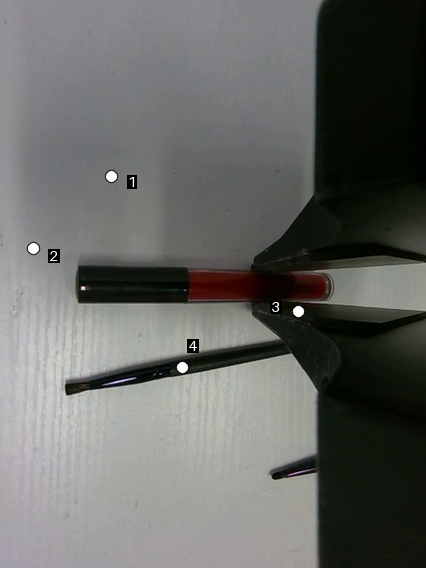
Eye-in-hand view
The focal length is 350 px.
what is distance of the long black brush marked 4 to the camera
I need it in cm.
13 cm
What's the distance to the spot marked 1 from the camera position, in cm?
12 cm
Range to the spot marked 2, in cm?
12 cm
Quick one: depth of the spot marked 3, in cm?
10 cm
